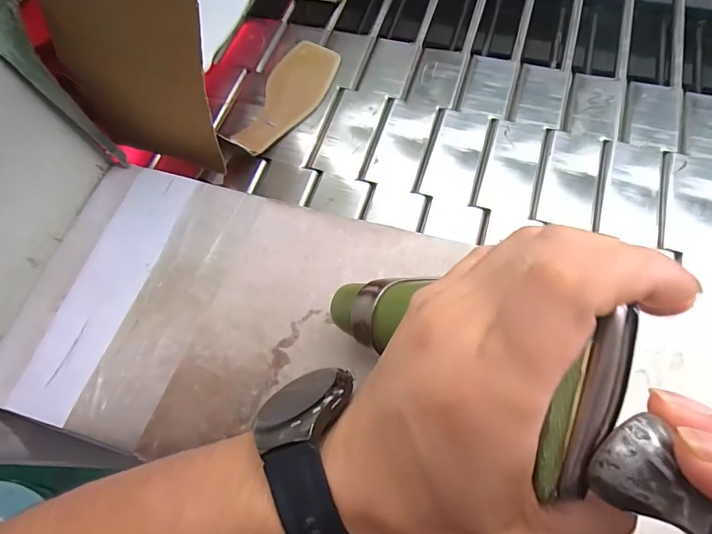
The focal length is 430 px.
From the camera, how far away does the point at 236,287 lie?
1.274 ft

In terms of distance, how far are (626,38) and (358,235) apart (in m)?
0.47

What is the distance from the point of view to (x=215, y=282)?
39.0 centimetres

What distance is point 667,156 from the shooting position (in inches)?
18.95

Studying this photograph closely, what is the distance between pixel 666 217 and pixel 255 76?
50.9 cm

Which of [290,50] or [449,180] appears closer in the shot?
[449,180]

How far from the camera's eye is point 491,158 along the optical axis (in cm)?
49.6

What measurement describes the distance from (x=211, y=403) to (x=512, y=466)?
277mm

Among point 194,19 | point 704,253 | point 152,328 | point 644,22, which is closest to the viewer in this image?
point 194,19

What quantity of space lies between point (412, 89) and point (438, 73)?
41mm

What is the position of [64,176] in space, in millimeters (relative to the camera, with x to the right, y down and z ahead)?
(-274, -85, 414)

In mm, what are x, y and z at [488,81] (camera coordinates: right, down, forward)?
(166, -232, 539)

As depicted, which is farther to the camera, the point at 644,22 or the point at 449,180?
the point at 644,22

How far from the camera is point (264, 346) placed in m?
0.36

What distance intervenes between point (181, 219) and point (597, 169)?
1.458ft

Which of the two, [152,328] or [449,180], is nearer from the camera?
[152,328]

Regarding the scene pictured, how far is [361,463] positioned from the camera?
6.26 inches

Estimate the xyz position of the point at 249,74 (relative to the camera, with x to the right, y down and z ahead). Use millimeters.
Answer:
(-138, -249, 564)

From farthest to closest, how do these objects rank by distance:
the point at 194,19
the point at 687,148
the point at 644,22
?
the point at 644,22
the point at 687,148
the point at 194,19

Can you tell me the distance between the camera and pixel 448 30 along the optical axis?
82.7cm

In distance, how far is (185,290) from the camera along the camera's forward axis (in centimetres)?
38.8

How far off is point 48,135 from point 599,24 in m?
0.95

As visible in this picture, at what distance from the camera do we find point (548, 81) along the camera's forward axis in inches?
21.04
